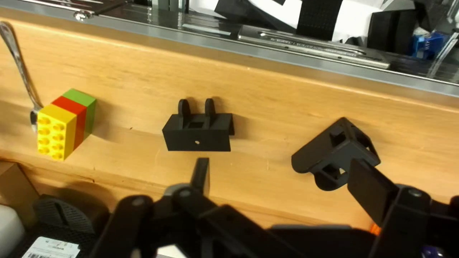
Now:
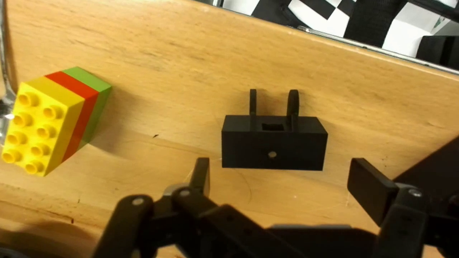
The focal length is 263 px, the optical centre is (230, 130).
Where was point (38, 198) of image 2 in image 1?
[69, 167]
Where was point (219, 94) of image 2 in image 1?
[164, 101]
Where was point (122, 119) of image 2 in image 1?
[107, 119]
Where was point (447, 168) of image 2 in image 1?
[318, 147]
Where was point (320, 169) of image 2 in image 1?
[230, 150]
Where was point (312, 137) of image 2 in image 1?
[219, 132]
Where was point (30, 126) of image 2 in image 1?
[49, 134]
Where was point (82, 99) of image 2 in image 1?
[75, 115]
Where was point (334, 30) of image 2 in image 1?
[288, 15]
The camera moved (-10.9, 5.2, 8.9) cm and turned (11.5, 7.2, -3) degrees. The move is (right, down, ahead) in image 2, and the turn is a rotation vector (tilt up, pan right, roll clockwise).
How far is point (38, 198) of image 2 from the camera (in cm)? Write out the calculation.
Same point in image 1: (69, 167)
Lens distortion: small
With the camera's turn undone = (69, 167) rotated by (-11.5, -7.2, 3) degrees = (6, 219)
Disparity in x = 6 - 38 = -32 px
Pixels from centre = 6 - 230 = -224 px
Depth = (focal length * move right - pixels from centre * move ahead) / disparity = (263 * (-10.9) - (-224) * 8.9) / (-32) = (-2866.7 - (-1993.6)) / (-32) = -873.1 / (-32) = 27.3 cm
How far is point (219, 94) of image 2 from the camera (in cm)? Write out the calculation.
Same point in image 1: (164, 101)
Lens distortion: small
With the camera's turn undone = (164, 101) rotated by (-11.5, -7.2, 3) degrees = (128, 149)
Disparity in x = 128 - 219 = -91 px
Pixels from centre = 128 - 230 = -102 px
Depth = (focal length * move right - pixels from centre * move ahead) / disparity = (263 * (-10.9) - (-102) * 8.9) / (-91) = (-2866.7 - (-907.8)) / (-91) = -1958.9 / (-91) = 21.5 cm
